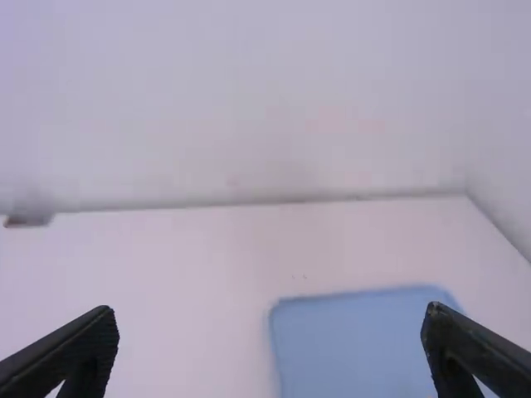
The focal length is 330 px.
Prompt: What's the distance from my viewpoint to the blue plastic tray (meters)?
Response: 0.407 m.

